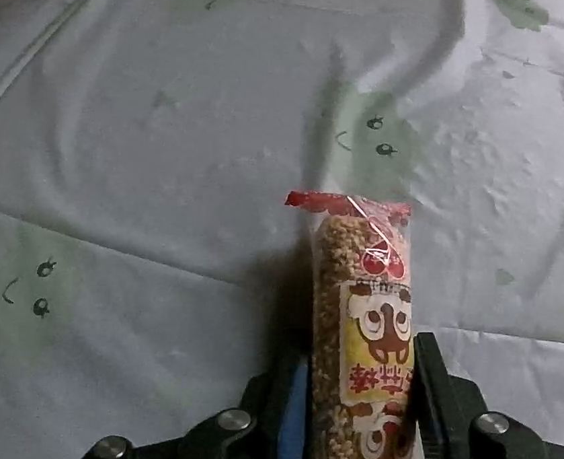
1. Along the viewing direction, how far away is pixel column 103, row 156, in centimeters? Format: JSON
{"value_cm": 17.3}
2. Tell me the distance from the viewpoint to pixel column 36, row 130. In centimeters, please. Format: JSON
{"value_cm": 18.2}
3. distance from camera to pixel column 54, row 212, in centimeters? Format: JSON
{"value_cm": 15.9}
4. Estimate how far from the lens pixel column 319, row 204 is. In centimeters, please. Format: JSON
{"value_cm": 13.0}
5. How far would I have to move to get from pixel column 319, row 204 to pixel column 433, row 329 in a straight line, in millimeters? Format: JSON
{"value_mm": 59}
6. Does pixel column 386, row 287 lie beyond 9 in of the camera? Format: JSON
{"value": false}
